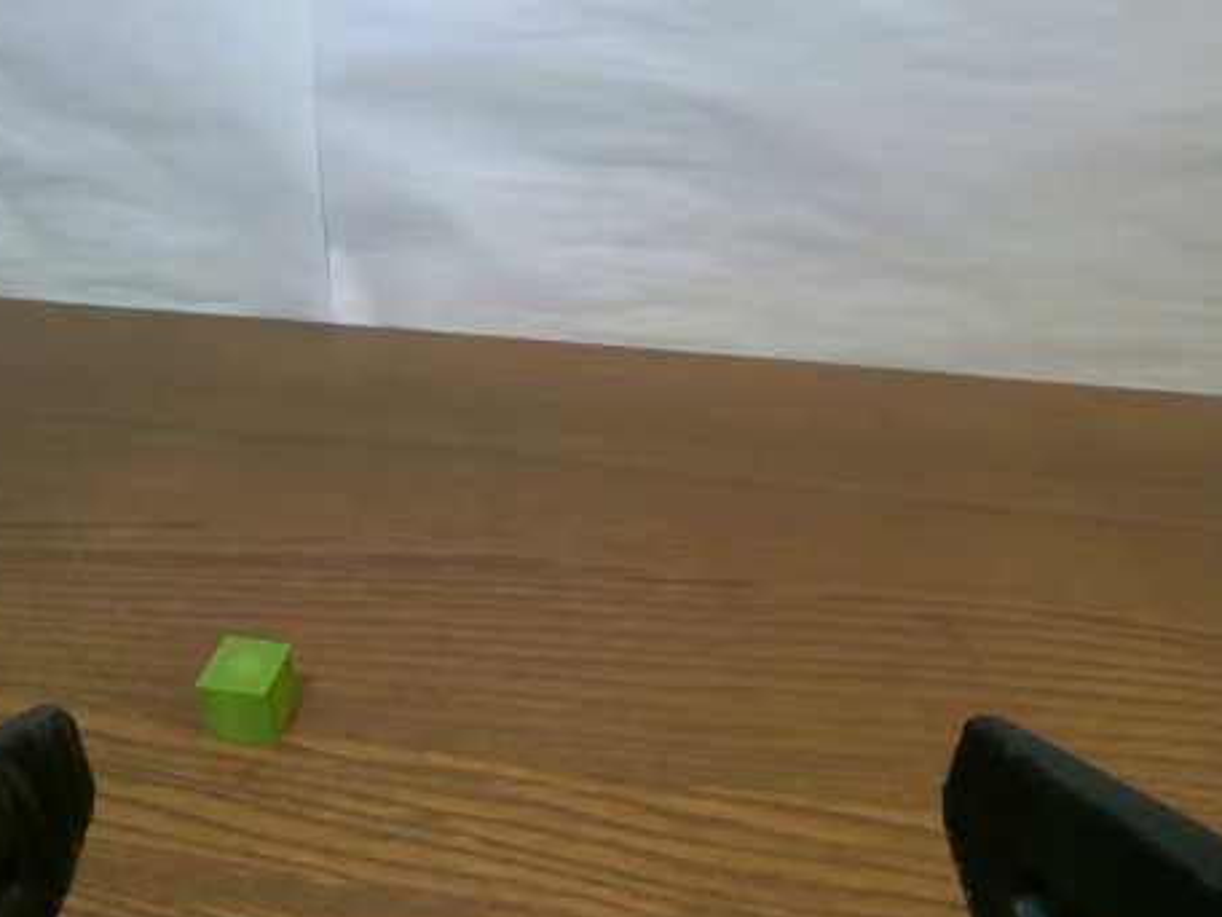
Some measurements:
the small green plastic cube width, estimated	3.5 cm
